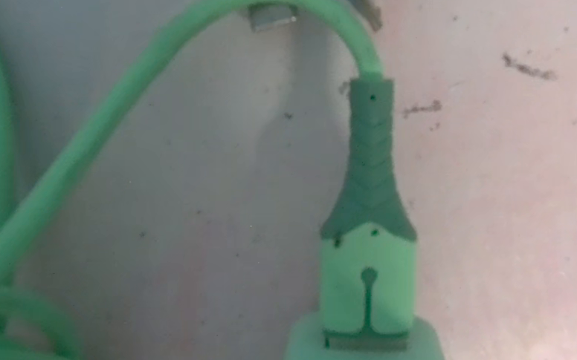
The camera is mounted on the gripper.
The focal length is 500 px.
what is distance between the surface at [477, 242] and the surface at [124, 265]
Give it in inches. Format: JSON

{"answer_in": 2.5}

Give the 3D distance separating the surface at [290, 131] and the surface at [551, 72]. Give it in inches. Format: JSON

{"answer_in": 1.9}

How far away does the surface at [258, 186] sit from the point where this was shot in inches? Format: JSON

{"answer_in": 3.5}

